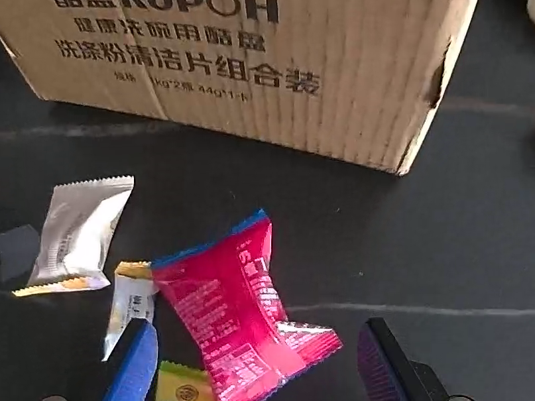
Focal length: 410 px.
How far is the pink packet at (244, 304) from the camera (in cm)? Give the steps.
Physical size ≈ 6.5 cm
Edge pixels: (214, 243), (283, 384)
Size in pixels = √((283 - 214)² + (384 - 243)²) = 157 px
Distance = focal length · physical size / size in pixels = 410 · 6.5 / 157 = 17.0 cm
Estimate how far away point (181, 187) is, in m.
0.207
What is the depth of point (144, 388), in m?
0.105
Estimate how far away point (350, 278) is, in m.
0.180
